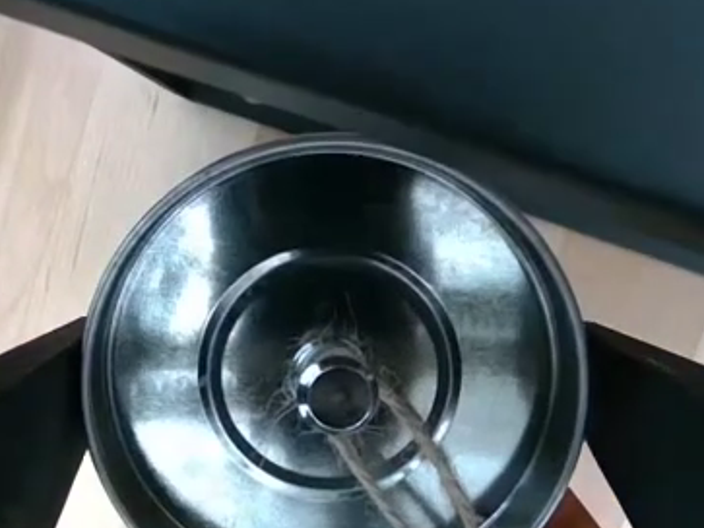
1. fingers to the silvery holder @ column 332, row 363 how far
2.0 cm
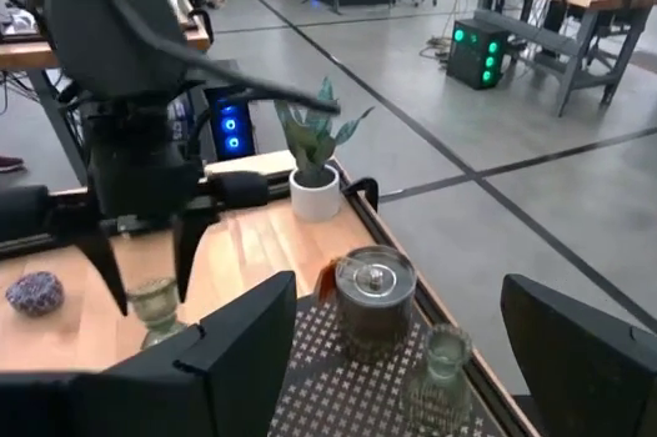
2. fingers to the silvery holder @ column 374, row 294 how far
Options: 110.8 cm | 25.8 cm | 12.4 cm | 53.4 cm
25.8 cm
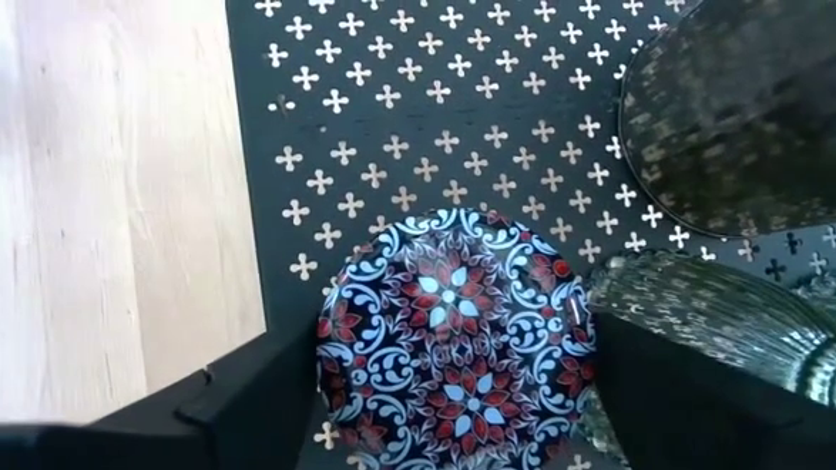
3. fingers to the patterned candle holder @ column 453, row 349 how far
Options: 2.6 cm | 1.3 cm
1.3 cm
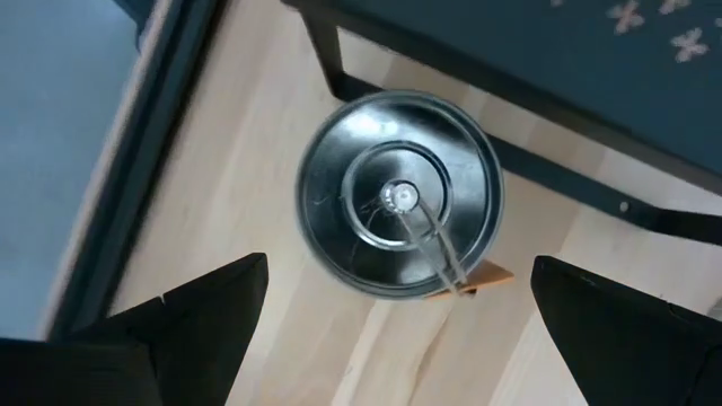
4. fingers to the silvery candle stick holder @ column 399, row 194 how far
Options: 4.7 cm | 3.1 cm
3.1 cm
